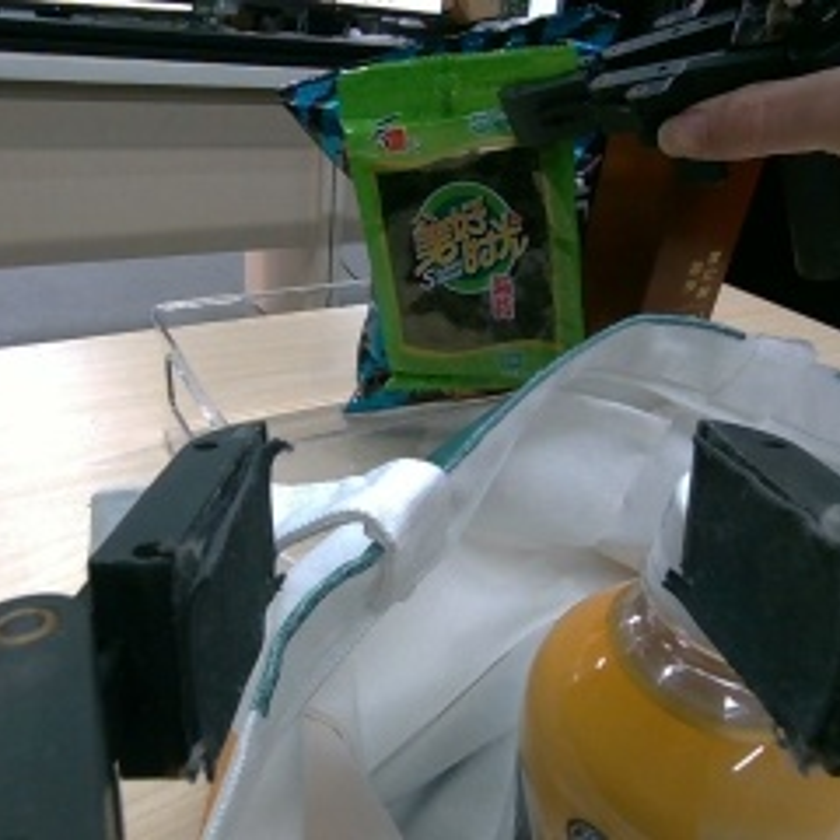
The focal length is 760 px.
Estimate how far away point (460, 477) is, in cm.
17.9
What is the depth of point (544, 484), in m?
0.282
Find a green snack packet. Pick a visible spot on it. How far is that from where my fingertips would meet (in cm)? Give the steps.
Where the fingertips would meet: pixel (484, 471), depth ~ 11.4 cm
Green snack packet: pixel (463, 194), depth ~ 34.6 cm
Ahead = object depth - fingertip depth = 34.6 - 11.4 = 23.2 cm
Right of the fingertips ~ 1.0 cm
Down from the fingertips ~ -11.1 cm
Total distance = sqrt(ahead**2 + right**2 + down**2) = sqrt(23.2**2 + 1.0**2 + (-11.1)**2) = 25.7 cm
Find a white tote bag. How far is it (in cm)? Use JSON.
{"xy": [593, 456], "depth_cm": 27.9}
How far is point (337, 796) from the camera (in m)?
0.218
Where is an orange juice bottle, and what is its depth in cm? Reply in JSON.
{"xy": [652, 761], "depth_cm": 11.9}
